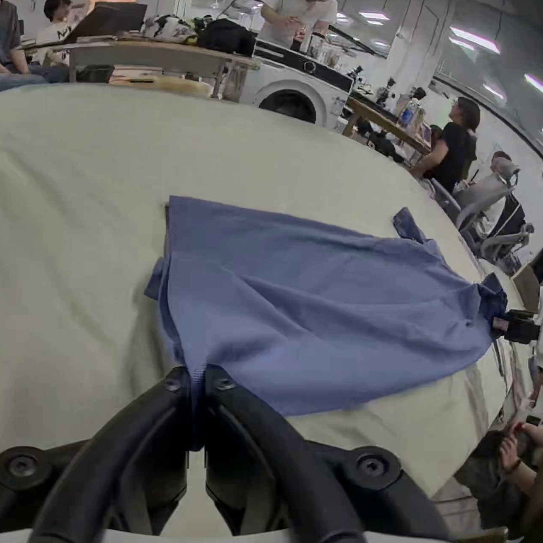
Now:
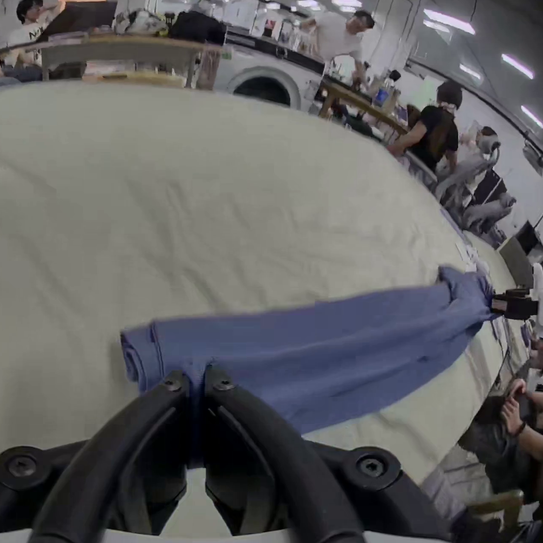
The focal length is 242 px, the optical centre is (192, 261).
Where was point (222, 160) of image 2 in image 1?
[245, 177]
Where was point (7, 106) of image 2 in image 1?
[34, 104]
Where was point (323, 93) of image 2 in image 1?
[349, 109]
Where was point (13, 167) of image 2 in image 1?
[36, 169]
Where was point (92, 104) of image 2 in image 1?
[119, 109]
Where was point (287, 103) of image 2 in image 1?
[312, 118]
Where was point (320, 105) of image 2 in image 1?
[346, 122]
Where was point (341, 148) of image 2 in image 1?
[364, 168]
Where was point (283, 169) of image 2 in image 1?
[305, 190]
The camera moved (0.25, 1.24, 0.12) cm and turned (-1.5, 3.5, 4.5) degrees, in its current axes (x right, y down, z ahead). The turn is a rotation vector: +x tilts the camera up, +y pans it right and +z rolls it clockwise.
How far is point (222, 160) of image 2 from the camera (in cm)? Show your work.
Match in image 1: (245, 177)
Lens distortion: too large to triangulate
Estimated depth ≈ 35.3 cm
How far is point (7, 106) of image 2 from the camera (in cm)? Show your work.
Match in image 1: (34, 104)
Lens distortion: too large to triangulate
Estimated depth ≈ 42.5 cm
